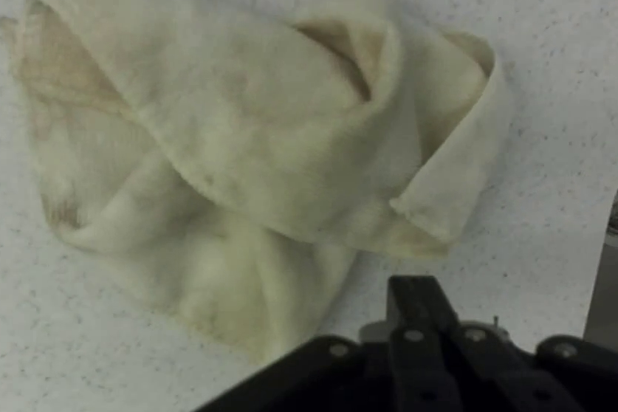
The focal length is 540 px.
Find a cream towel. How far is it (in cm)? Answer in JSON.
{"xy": [260, 144], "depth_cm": 20.5}
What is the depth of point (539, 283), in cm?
31.4
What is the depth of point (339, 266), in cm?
25.3
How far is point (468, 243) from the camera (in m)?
0.29
